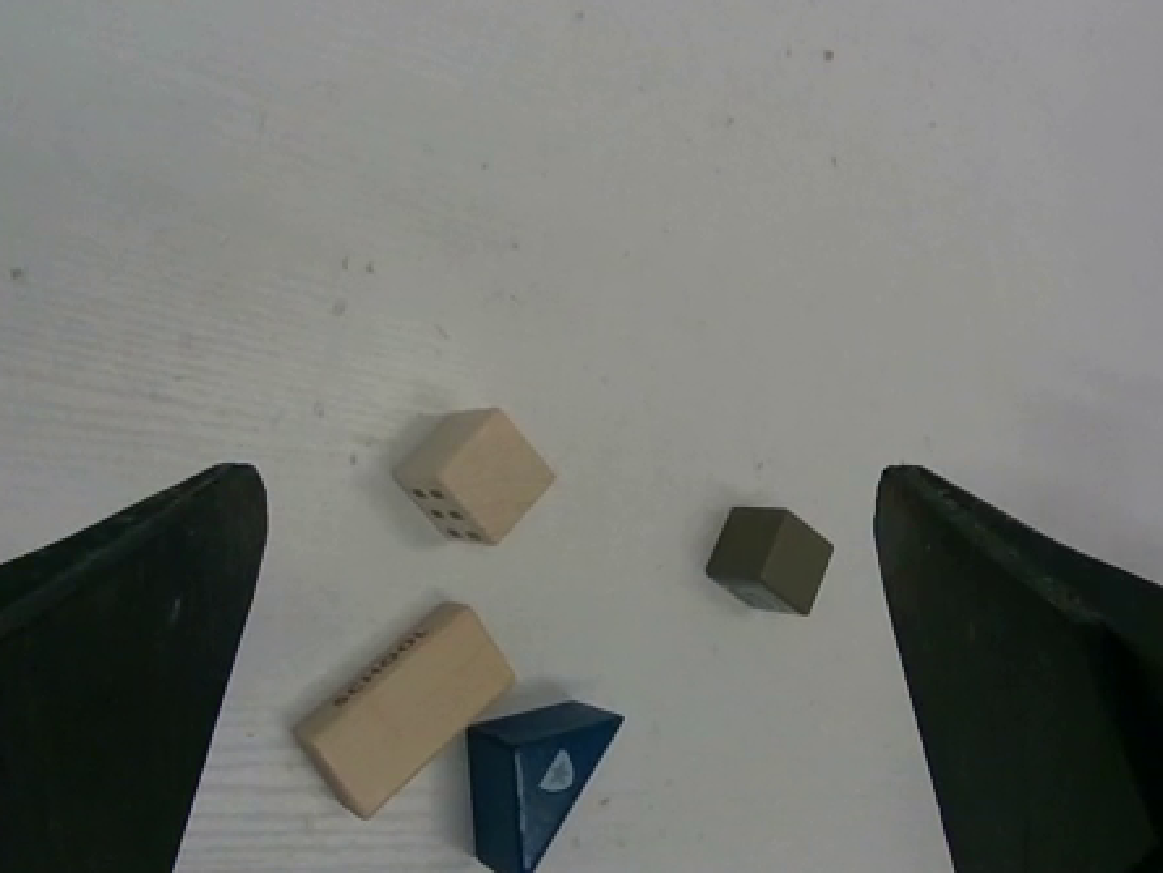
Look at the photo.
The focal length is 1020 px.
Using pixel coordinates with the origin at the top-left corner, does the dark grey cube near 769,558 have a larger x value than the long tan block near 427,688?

Yes

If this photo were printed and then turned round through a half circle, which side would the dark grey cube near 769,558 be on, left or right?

Left

